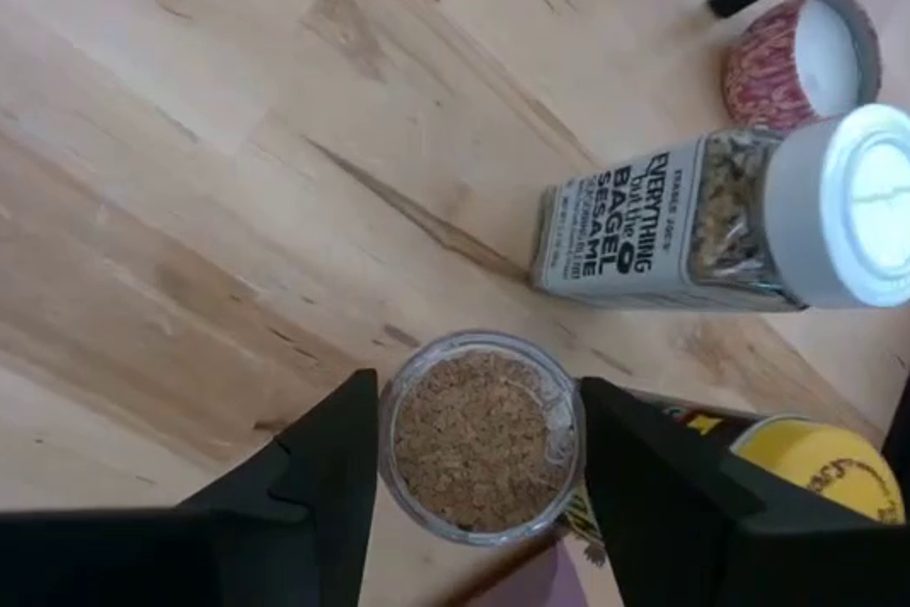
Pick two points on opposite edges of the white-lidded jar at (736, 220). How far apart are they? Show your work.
Actual size: about 4.5 cm
Edge pixels: (732, 130), (741, 309)
Apparent size = sqrt((741 - 732)^2 + (309 - 130)^2) = 179 px
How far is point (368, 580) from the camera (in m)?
0.184
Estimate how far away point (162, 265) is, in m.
0.161
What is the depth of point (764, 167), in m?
0.124
